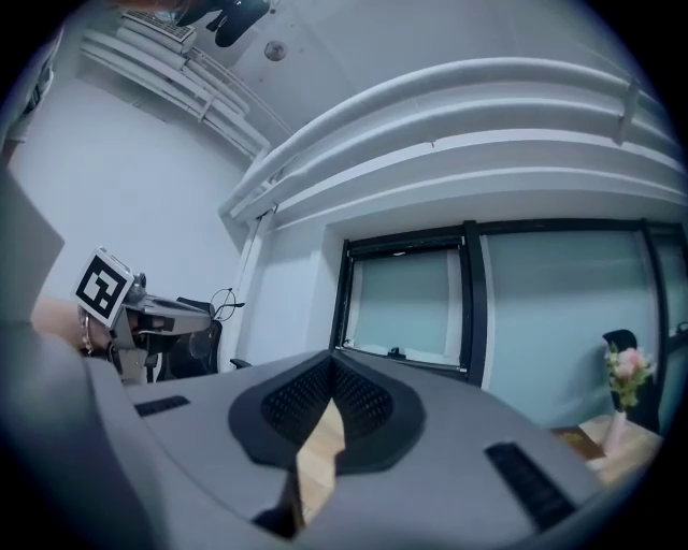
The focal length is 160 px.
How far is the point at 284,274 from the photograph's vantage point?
1255 mm

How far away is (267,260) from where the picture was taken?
4.905ft

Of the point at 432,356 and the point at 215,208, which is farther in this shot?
the point at 215,208

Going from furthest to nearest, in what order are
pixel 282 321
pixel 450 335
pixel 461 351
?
pixel 282 321, pixel 450 335, pixel 461 351

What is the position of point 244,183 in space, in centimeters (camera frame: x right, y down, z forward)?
(-71.8, -67.4, 101.2)

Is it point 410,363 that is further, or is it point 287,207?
point 287,207

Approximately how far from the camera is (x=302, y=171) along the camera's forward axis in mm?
927

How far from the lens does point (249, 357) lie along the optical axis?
3.934 feet

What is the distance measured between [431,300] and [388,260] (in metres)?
0.41

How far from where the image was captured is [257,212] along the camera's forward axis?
130.9 centimetres

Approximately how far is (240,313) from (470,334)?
5.135 feet

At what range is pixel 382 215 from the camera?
94.6cm

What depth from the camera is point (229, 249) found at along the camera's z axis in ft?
4.86

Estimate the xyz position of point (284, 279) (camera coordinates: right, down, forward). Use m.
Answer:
(-0.447, 0.048, 1.233)

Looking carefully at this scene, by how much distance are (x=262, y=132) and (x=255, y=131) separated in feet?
2.09

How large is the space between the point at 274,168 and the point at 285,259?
70.1cm

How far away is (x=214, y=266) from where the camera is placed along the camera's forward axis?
135.0 cm
